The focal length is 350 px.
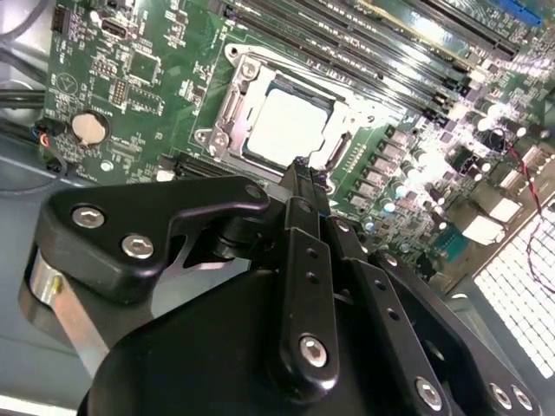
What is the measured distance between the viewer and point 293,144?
0.718ft

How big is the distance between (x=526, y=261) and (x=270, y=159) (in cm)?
17.2

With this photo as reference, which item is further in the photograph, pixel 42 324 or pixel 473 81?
pixel 473 81

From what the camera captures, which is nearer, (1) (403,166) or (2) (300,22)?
(2) (300,22)

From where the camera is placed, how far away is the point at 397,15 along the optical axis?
0.618ft

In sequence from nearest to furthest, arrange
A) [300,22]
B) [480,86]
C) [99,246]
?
[99,246] < [300,22] < [480,86]

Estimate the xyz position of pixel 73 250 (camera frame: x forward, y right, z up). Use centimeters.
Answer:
(6.7, -4.0, -0.9)

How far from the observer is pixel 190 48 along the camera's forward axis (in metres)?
0.197

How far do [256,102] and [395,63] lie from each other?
0.278 ft

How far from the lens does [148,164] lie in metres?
0.233

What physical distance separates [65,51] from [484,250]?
0.978ft

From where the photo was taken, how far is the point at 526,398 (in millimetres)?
80

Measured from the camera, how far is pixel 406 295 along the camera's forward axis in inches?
4.12

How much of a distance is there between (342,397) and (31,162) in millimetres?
251

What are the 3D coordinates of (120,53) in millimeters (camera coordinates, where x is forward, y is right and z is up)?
(197, -90, 89)

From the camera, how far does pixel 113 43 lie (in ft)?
0.639

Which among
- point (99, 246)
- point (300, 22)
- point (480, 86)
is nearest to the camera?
point (99, 246)

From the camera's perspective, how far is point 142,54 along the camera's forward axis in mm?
198

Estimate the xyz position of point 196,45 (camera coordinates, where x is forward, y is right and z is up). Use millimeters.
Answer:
(196, -46, 92)

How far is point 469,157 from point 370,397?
7.94 inches

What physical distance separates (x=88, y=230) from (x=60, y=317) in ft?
0.072

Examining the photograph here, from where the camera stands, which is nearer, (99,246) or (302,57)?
(99,246)

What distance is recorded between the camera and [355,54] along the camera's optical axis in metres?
0.198
